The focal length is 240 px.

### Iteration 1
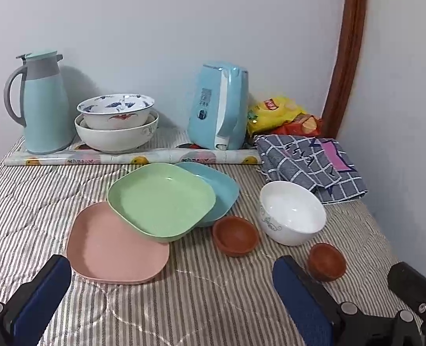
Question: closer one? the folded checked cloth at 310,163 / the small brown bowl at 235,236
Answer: The small brown bowl.

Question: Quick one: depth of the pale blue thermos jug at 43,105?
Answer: 16.3 inches.

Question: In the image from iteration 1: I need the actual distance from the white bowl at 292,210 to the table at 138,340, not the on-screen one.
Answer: 12.9 inches.


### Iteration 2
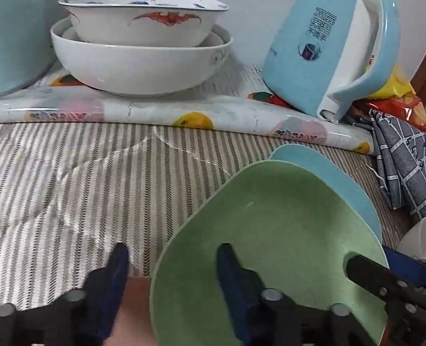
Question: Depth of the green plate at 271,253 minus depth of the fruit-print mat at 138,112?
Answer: -2.6 inches.

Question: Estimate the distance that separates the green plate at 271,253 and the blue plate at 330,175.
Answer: 5.1 inches.

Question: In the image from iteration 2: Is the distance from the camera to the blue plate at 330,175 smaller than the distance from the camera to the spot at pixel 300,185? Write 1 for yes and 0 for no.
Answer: 0

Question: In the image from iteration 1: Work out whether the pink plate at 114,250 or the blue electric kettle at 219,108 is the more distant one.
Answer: The blue electric kettle.

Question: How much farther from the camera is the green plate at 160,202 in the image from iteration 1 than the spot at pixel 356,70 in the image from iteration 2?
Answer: 5.5 inches.

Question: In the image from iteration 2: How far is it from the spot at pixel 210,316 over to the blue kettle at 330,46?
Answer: 11.7 inches.

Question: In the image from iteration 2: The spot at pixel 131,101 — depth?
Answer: 8.1 inches.

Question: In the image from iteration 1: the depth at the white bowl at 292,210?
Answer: 16.5 inches.

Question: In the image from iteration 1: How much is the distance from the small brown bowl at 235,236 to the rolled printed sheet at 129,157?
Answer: 10.6 inches.

